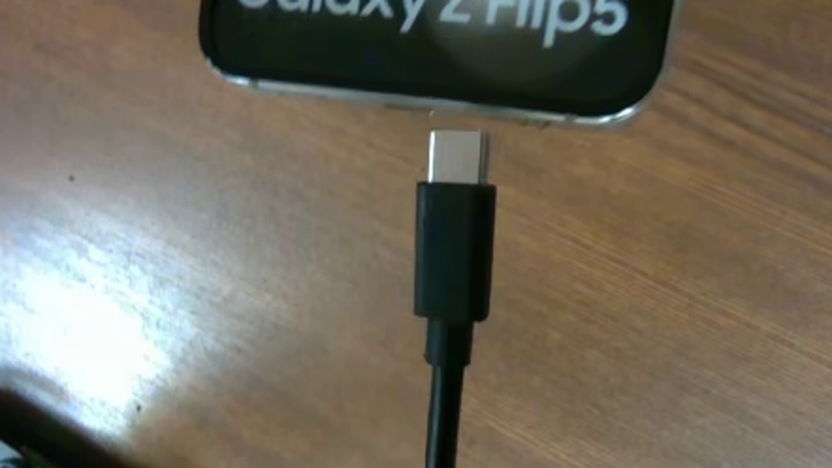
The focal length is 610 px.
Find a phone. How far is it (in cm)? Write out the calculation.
Position in the image: (537, 47)
Endpoints: (204, 49), (665, 49)
Apparent size = 665 - 204 = 461 px
True size ≈ 6.9 cm
Distance from the camera = focal length · true size / apparent size = 610 · 6.9 / 461 = 9.1 cm
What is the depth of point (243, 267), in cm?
35.4
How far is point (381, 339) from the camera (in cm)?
33.4
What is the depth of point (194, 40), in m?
0.353
